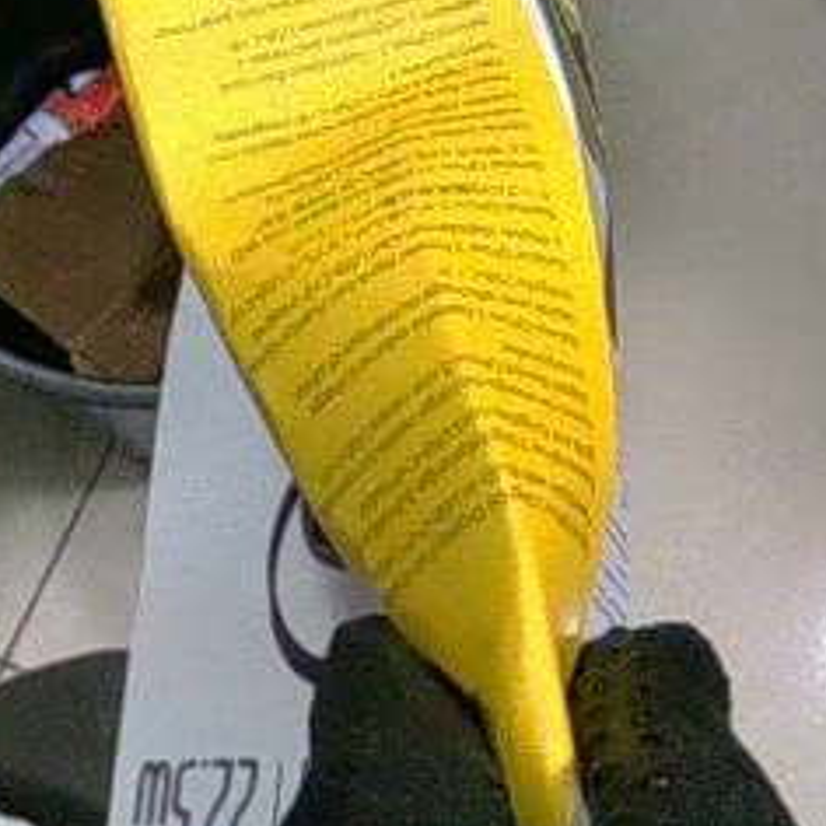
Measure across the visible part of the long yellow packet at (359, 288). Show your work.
Real span ≈ 3.3 cm
Edge pixels: (217, 323), (601, 231)
Apparent span = √((601 - 217)² + (323 - 231)²) = 395 px
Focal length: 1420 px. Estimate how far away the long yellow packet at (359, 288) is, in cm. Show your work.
Distance = focal length · real span / apparent span = 1420 · 3.3 / 395 = 11.9 cm
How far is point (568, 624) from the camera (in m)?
0.10
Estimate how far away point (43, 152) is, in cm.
56.6
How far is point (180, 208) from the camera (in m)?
0.12
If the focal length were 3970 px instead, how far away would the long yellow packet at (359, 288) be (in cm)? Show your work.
Distance = focal length · real span / apparent span = 3970 · 3.3 / 395 = 33.2 cm
